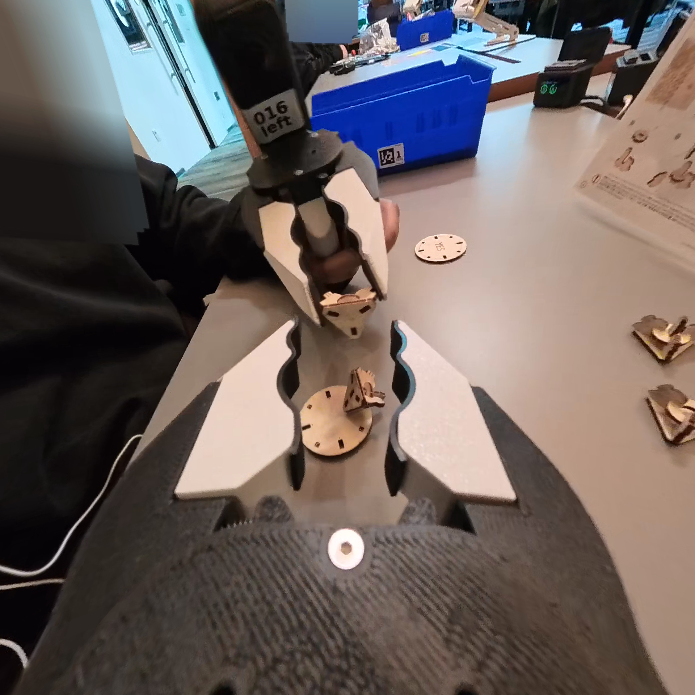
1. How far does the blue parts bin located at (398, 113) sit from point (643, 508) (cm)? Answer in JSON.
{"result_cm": 49.7}
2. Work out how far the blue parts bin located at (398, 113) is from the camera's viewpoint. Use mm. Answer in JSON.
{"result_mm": 414}
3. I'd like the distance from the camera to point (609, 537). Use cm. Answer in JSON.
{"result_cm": 13.5}
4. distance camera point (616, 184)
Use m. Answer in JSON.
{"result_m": 0.273}
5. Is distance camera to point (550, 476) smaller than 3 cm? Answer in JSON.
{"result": false}
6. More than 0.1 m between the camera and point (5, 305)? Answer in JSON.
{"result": true}
